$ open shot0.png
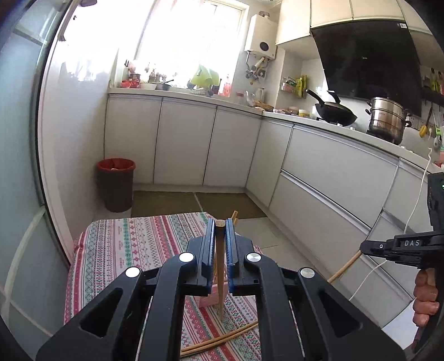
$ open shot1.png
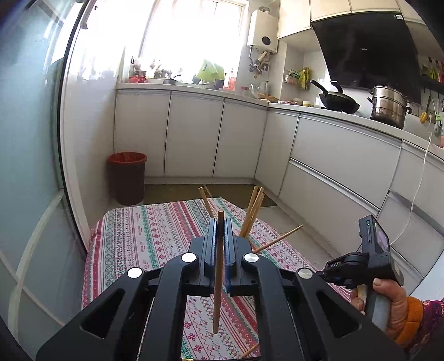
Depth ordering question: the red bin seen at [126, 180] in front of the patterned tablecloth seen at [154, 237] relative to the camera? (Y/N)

N.

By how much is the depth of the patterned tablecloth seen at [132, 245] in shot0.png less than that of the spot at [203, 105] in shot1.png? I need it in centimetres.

71.8

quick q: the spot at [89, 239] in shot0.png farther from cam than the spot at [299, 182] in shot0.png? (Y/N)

N.

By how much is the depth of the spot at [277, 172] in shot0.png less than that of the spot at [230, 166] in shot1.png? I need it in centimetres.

30.2

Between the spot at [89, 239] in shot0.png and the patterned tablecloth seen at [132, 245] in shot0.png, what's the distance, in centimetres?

15.6

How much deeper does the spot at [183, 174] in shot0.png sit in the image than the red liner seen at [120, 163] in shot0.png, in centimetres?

29.3

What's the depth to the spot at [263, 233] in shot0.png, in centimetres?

111.0

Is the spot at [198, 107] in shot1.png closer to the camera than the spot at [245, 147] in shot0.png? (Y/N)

Y.

